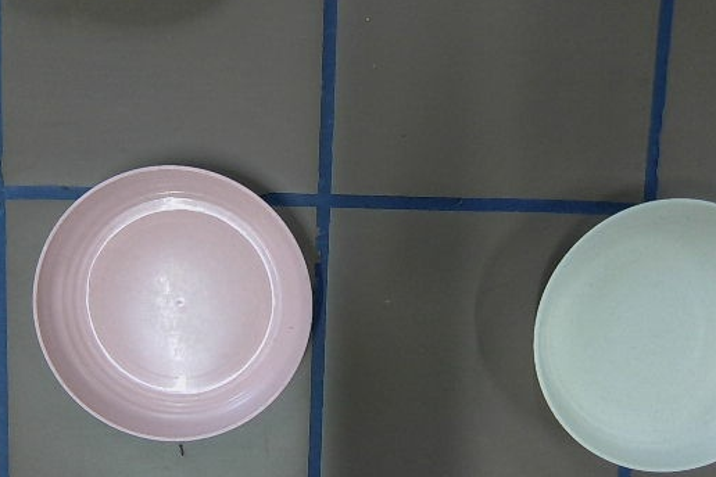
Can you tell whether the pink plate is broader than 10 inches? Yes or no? No.
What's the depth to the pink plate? ~19.3 inches.
